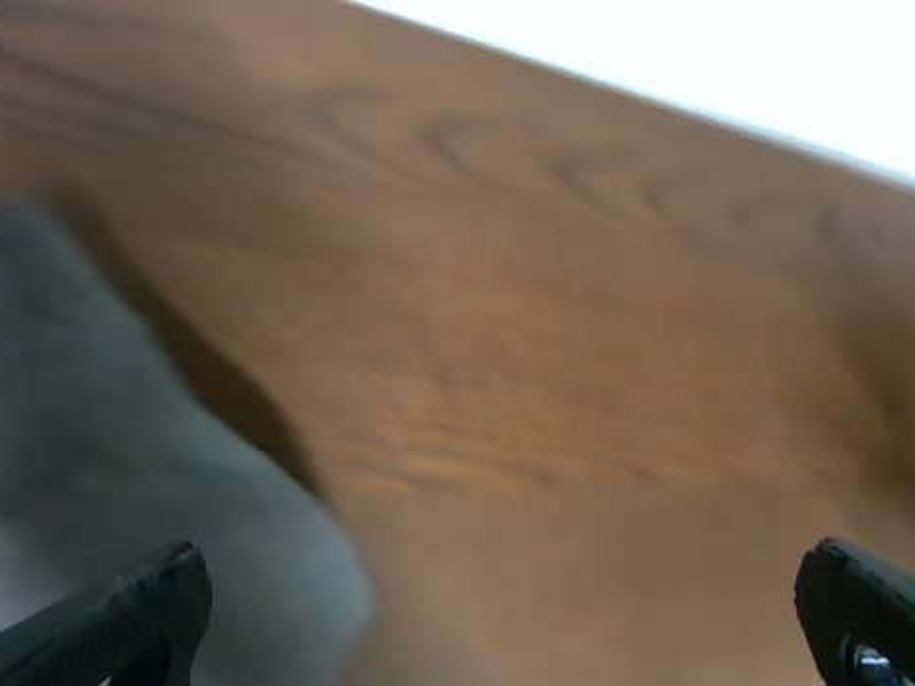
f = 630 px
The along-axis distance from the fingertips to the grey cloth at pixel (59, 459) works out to 17cm.
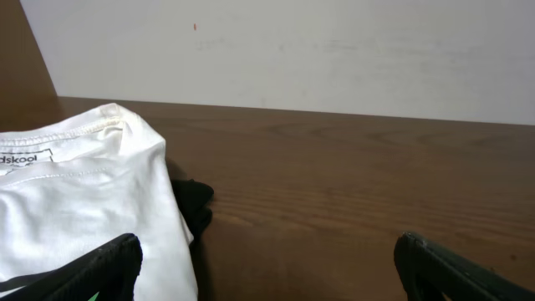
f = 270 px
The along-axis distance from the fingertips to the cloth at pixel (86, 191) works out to 10cm.
